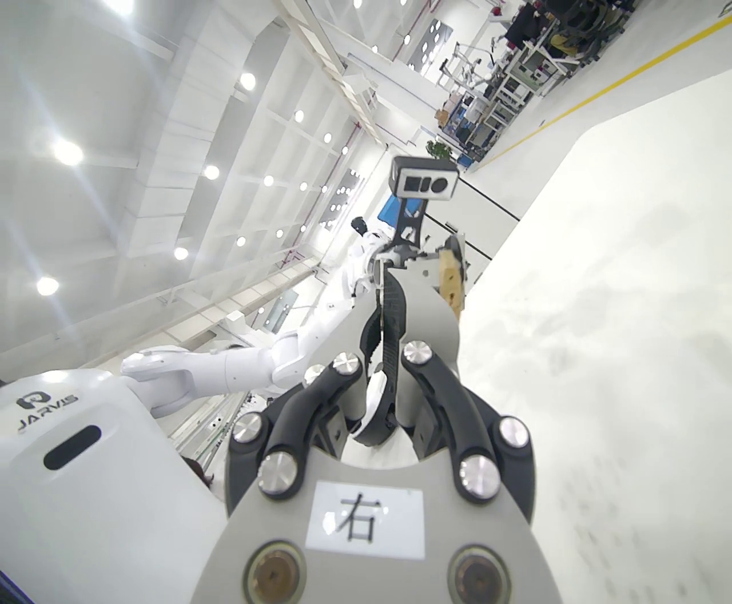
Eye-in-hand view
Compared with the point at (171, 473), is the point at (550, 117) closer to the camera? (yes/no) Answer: No.
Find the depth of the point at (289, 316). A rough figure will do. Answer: 6.4 m.
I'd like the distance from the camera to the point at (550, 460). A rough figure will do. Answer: 0.2 m.
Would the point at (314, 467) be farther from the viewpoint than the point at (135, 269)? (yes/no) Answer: No.
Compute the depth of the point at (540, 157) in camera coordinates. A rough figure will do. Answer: 2.9 m.
